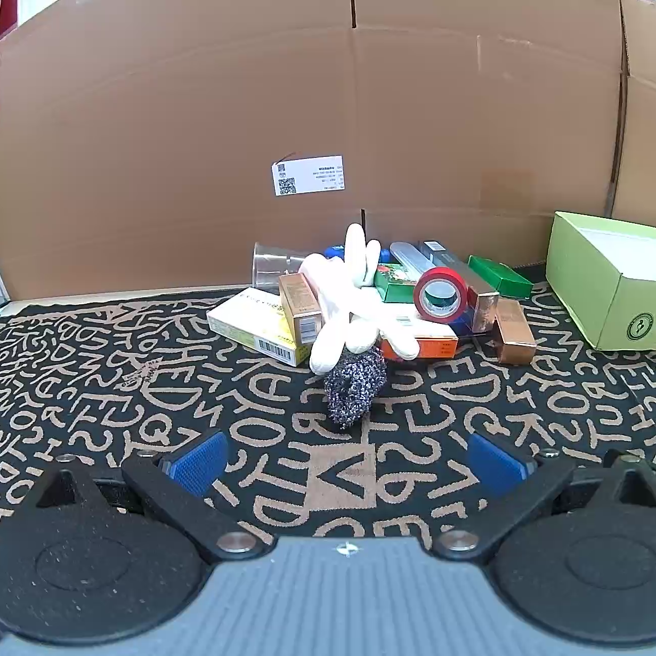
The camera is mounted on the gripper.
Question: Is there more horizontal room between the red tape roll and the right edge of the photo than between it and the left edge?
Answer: no

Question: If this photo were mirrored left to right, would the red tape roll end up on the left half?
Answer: yes

